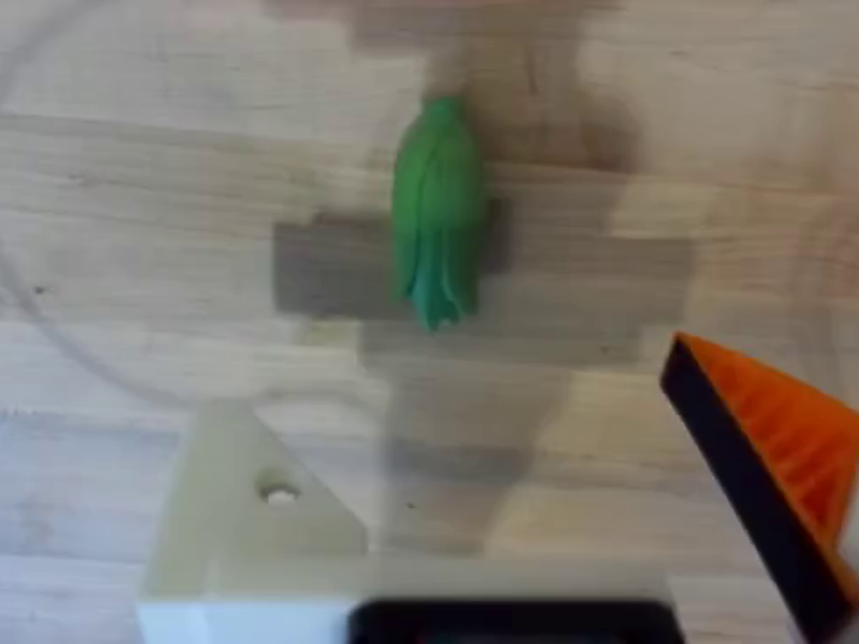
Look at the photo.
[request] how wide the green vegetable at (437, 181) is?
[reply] 3.6cm wide.
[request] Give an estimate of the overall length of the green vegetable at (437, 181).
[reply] Probably 8.8cm.
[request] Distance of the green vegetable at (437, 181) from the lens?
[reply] Around 24.4cm.
